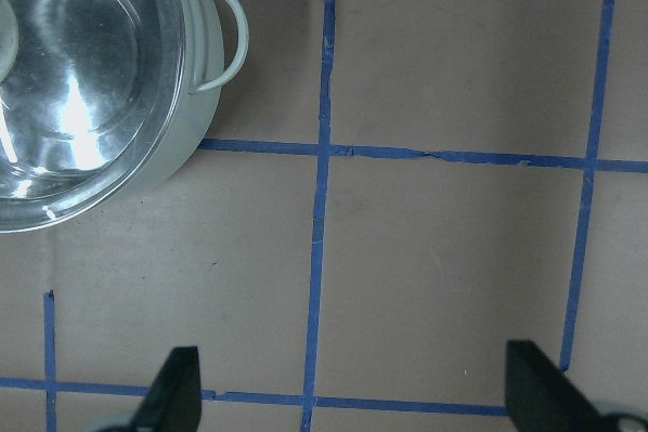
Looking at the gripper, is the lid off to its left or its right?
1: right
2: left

2

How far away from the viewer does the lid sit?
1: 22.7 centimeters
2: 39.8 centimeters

2

